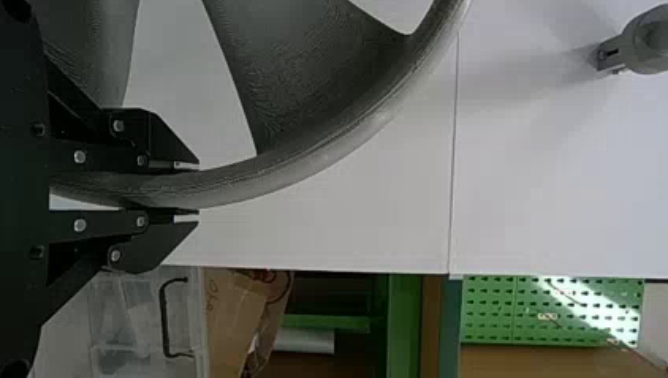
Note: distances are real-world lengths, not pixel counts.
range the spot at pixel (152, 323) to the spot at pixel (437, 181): 708 mm
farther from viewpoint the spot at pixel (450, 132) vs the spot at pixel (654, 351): the spot at pixel (654, 351)
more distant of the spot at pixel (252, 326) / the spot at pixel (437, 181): the spot at pixel (252, 326)
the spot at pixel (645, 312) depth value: 1365 mm
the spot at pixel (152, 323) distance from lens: 772 mm
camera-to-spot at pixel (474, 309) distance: 1364 mm
